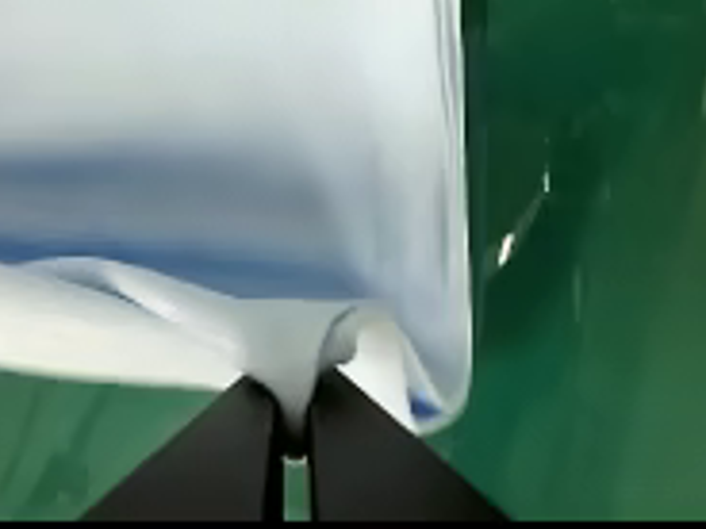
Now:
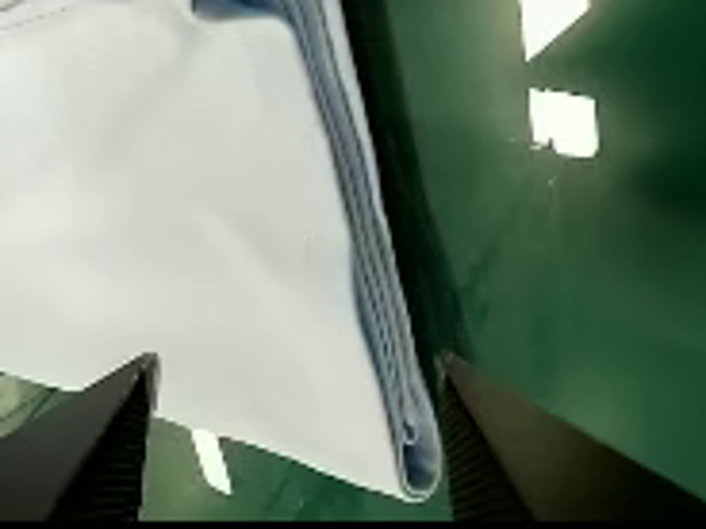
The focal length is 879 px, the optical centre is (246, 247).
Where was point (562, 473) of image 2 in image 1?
on the gripper
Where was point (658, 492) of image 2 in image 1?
on the gripper
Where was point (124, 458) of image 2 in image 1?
on the gripper
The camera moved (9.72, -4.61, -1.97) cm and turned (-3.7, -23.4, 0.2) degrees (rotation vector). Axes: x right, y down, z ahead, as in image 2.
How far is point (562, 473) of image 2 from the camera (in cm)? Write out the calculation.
Match in image 1: it moves with the camera, so can't triangulate
Depth by eye ~ 11.5 cm
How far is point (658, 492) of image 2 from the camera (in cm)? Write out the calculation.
Match in image 1: it moves with the camera, so can't triangulate
Depth by eye ~ 10.9 cm
